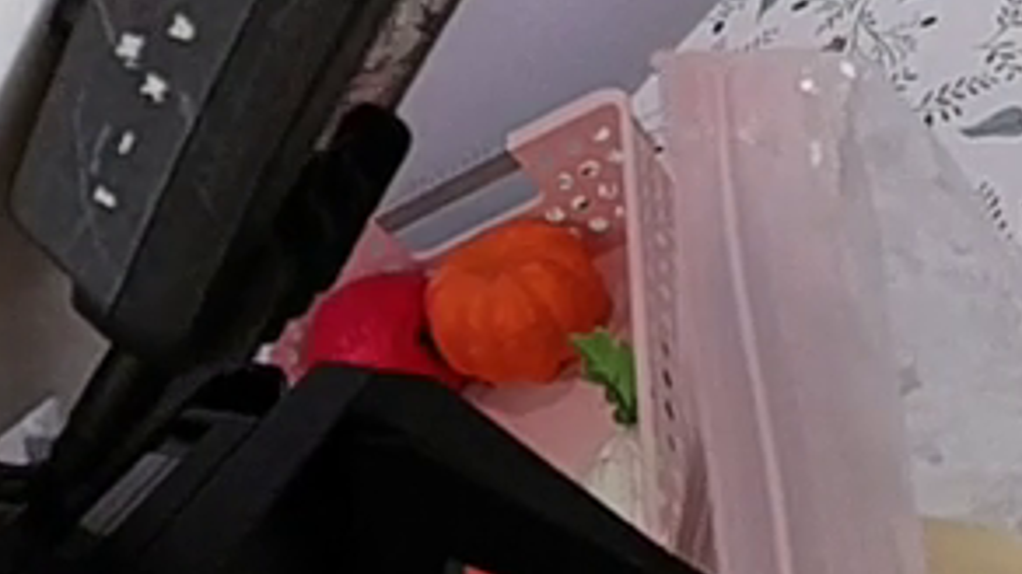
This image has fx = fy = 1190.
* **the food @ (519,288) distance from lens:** 51.8 cm
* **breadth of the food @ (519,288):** 7.7 cm
